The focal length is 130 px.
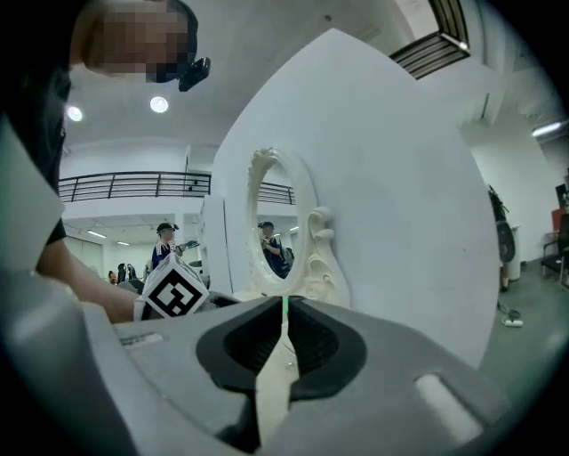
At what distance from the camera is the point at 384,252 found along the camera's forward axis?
25.8 centimetres

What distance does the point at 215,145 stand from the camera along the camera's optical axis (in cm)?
411.7

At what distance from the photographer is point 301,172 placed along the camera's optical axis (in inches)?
16.95

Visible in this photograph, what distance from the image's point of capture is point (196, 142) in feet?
12.246

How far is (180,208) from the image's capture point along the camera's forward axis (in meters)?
3.137

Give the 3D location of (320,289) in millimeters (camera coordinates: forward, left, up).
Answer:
(352, -96, -171)

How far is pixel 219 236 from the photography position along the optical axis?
5.214ft

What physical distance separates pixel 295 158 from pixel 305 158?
36 mm

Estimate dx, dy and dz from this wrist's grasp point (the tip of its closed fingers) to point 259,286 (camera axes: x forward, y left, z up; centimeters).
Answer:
(61.4, 14.7, -27.8)

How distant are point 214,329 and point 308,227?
1.146 feet

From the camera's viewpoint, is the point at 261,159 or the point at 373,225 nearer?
the point at 373,225

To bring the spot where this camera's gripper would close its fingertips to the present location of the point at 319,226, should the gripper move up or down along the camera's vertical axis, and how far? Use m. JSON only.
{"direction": "up", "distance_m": 0.057}

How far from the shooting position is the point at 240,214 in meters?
1.117

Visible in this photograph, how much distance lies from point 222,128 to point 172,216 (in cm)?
325.1

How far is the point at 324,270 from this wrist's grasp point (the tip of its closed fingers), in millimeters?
274

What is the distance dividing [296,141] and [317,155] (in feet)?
0.497

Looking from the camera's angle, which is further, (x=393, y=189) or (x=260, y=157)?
(x=260, y=157)

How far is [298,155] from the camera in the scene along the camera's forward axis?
482mm

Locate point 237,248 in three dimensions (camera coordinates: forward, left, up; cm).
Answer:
(122.2, 45.8, -18.9)

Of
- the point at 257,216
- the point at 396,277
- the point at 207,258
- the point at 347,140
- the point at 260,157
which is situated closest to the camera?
the point at 396,277

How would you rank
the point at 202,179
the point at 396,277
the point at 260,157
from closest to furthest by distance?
1. the point at 396,277
2. the point at 260,157
3. the point at 202,179

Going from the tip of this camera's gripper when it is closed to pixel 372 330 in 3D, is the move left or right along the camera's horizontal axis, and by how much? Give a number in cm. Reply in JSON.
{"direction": "right", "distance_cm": 5.1}

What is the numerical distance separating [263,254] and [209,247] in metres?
1.095

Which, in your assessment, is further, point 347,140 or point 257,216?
point 257,216

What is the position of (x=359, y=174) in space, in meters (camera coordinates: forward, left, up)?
(0.301, -0.185, 0.136)

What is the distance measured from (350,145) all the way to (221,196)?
175.4 cm

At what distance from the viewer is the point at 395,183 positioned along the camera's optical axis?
0.771 ft
